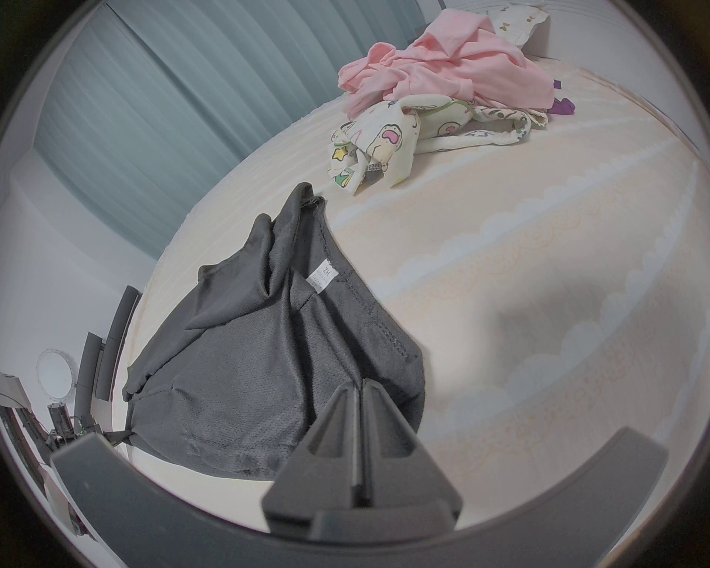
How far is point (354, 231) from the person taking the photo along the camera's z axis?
0.15 m

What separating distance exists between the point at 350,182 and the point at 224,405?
0.669 feet

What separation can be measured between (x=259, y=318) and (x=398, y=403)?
4.15 inches

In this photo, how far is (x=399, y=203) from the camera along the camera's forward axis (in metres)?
0.14

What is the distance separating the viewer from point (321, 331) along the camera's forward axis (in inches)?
4.24

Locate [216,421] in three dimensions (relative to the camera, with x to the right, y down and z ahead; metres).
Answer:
(-0.097, 0.097, 0.099)

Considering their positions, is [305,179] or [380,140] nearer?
[380,140]

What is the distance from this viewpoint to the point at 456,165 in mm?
135

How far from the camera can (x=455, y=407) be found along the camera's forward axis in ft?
0.22

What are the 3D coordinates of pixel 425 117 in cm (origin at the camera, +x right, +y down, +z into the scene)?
(6.5, -15.3, 13.5)

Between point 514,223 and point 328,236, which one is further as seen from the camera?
point 328,236

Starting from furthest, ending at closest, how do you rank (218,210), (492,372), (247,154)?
(247,154), (218,210), (492,372)

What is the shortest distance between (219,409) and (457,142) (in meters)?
0.30

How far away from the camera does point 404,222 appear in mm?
129

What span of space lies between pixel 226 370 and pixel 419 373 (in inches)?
5.31

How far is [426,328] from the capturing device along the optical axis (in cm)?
9.0

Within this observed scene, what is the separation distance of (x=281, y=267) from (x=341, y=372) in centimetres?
8.5

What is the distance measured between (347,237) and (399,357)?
0.317ft

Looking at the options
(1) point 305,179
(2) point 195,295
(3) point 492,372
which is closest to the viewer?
(3) point 492,372

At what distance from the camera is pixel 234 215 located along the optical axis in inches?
13.08

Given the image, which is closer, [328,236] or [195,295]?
[328,236]

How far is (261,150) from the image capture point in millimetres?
714

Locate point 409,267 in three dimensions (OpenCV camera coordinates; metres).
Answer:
(0.032, -0.010, 0.111)
